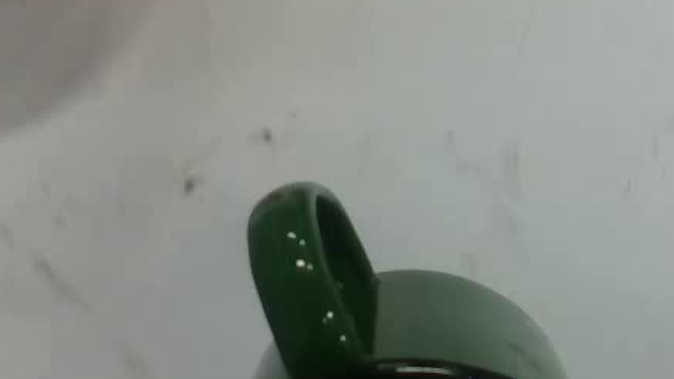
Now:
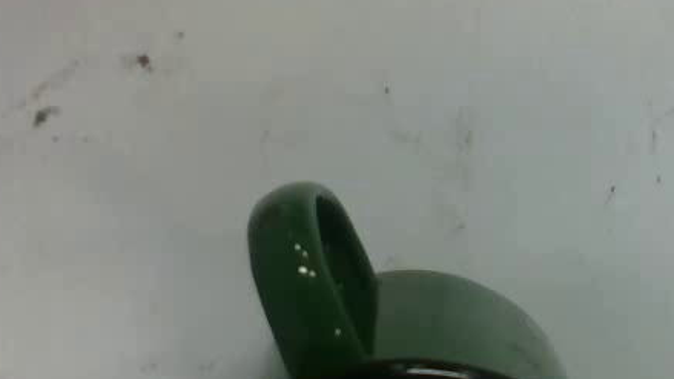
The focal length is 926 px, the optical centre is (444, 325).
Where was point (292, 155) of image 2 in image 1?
[382, 190]
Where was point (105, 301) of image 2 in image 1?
[243, 318]
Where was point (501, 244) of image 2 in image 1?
[548, 237]
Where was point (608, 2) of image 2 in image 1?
[609, 51]
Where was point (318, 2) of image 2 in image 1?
[394, 77]
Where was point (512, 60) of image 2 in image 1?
[542, 101]
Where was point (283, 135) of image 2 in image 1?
[374, 176]
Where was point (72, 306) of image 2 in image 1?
[218, 325]
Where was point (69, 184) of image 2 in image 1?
[213, 232]
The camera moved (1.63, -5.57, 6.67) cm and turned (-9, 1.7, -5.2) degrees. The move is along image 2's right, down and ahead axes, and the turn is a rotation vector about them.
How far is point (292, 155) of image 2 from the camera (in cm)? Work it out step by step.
Match in image 1: (382, 190)
Lens distortion: small
With the camera's turn undone = (382, 190) rotated by (9, -1.7, 5.2) degrees = (371, 30)
Parallax in y = 30 - 155 = -125 px
Pixels from centre = 30 - 325 = -295 px
Depth = (focal length · move down - pixels from centre · move ahead) / parallax = (926 · (-5.57) - (-295) · 6.67) / (-125) = (-5157.82 - (-1967.65)) / (-125) = -3190.17 / (-125) = 25.5 cm
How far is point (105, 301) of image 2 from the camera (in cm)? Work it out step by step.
Match in image 1: (243, 318)
Lens distortion: small
With the camera's turn undone = (243, 318) rotated by (9, -1.7, 5.2) degrees = (219, 151)
Parallax in y = 151 - 301 = -150 px
Pixels from centre = 151 - 325 = -174 px
Depth = (focal length · move down - pixels from centre · move ahead) / parallax = (926 · (-5.57) - (-174) · 6.67) / (-150) = (-5157.82 - (-1160.58)) / (-150) = -3997.24 / (-150) = 26.6 cm
